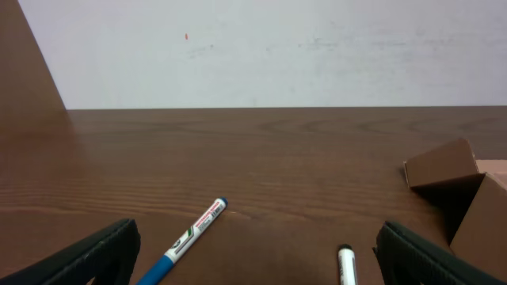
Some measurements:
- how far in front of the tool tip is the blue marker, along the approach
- 10.8cm
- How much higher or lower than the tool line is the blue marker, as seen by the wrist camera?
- down by 15.4cm
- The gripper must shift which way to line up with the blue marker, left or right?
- left
